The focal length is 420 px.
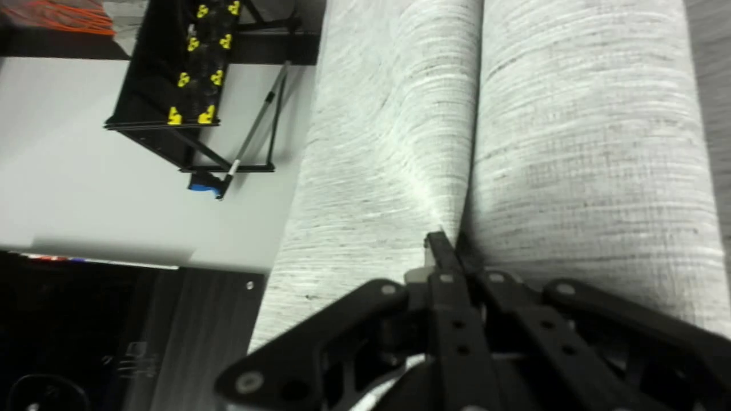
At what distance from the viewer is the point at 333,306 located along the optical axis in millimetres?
113

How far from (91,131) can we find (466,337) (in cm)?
213.9

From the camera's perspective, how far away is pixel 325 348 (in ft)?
0.317

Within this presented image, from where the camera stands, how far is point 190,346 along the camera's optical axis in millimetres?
1517

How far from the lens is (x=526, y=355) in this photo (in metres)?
0.095

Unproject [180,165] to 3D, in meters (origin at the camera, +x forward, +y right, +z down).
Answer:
(1.575, -0.704, -0.155)

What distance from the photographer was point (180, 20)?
135.7 centimetres

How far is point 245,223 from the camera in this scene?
1.658 m

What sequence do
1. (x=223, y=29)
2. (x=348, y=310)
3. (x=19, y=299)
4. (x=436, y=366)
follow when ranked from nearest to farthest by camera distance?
(x=436, y=366) < (x=348, y=310) < (x=223, y=29) < (x=19, y=299)

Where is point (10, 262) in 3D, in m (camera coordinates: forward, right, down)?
(1.695, -1.441, 0.226)

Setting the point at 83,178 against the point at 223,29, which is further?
the point at 83,178

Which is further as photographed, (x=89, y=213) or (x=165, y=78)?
(x=89, y=213)

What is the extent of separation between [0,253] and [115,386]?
76.6 centimetres

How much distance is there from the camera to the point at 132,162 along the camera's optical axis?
69.53 inches

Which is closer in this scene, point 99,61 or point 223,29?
point 223,29

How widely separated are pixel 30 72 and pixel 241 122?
1059 millimetres

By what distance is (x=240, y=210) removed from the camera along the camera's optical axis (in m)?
1.671

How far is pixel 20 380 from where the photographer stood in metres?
1.558

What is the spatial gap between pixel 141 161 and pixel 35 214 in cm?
49.0

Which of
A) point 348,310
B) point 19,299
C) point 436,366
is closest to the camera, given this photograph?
point 436,366

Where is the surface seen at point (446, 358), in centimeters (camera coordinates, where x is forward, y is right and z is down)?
(8.6, 1.6, 3.1)

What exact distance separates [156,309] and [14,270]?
64.7cm

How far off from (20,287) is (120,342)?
1.657ft
